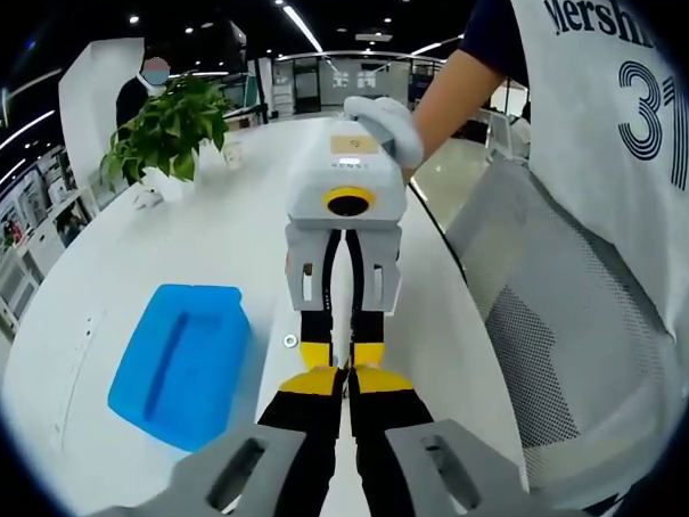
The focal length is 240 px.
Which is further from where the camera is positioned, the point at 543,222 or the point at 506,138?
the point at 506,138

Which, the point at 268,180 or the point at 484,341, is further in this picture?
the point at 268,180

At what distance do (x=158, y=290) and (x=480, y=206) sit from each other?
0.449 m

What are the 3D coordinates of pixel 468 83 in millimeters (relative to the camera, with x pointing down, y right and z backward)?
(-213, 152, -206)

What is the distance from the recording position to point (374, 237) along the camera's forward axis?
6.70 inches

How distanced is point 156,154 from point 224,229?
0.268m

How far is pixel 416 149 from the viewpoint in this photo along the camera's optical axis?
126 millimetres

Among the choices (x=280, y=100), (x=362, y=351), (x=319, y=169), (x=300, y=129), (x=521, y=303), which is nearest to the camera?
(x=319, y=169)

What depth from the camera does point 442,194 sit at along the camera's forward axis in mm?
2232

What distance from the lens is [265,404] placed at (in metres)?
0.186

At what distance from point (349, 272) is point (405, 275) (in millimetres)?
76

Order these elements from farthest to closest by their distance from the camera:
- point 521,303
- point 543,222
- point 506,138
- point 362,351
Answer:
point 506,138 → point 521,303 → point 543,222 → point 362,351

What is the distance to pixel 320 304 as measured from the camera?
0.162 meters

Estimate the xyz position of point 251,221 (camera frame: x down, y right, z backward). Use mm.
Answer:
(-70, -177, -430)

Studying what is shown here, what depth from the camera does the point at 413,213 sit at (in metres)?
0.433

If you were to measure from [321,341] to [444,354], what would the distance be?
14.4 cm

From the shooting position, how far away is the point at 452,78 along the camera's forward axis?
0.689ft

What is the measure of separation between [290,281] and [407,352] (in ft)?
0.468

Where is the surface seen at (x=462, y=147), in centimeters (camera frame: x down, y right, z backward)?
(-205.0, 218.7, -372.1)

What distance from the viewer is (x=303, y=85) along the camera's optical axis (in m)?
4.965

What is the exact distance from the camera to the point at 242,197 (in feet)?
1.688

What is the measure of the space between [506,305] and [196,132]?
706 millimetres

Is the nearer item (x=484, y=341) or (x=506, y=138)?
(x=484, y=341)
